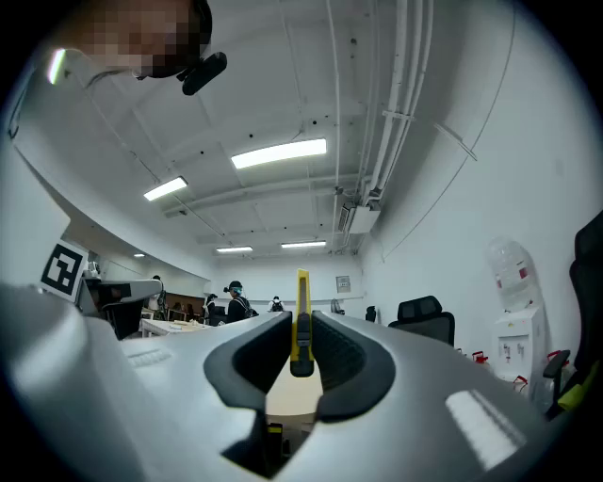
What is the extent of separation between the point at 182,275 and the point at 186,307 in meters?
1.436

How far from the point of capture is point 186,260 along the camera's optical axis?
4012mm

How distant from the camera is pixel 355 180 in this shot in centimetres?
277.5

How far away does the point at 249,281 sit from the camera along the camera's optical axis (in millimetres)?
5317

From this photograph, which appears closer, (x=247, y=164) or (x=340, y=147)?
(x=247, y=164)

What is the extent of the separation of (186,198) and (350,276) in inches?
227.15

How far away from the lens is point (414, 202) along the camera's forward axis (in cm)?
184.5

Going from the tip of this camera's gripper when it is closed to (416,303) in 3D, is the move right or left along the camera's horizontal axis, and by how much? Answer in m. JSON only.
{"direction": "right", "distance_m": 0.963}

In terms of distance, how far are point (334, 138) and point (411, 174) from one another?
139.7 cm

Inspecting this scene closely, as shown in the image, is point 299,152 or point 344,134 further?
point 344,134

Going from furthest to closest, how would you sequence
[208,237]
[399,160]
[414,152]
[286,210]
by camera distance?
[208,237] > [286,210] > [399,160] > [414,152]

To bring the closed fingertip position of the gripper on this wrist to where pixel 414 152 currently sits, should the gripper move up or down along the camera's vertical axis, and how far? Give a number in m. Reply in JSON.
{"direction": "up", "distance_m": 1.345}

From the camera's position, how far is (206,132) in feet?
5.979

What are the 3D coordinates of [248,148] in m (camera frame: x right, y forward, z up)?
(-0.954, 2.210, 1.659)

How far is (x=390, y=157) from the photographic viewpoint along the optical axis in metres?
1.544

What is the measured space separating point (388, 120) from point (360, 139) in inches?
42.02

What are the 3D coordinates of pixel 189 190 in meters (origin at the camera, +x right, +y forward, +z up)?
(-2.723, 2.847, 1.216)

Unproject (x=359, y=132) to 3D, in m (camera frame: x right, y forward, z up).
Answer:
(0.982, 1.960, 1.828)

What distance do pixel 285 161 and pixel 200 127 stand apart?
5.432 ft

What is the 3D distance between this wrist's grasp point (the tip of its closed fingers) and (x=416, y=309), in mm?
1344

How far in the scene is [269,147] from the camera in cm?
152.0

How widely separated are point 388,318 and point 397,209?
2.498m

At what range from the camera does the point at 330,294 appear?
4.871m

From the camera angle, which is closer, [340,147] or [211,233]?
[340,147]

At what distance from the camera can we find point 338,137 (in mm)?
1547

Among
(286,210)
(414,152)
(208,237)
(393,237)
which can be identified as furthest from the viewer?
(208,237)

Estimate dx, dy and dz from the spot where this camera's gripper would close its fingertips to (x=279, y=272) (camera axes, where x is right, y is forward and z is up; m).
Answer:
(-0.839, 5.261, -1.198)
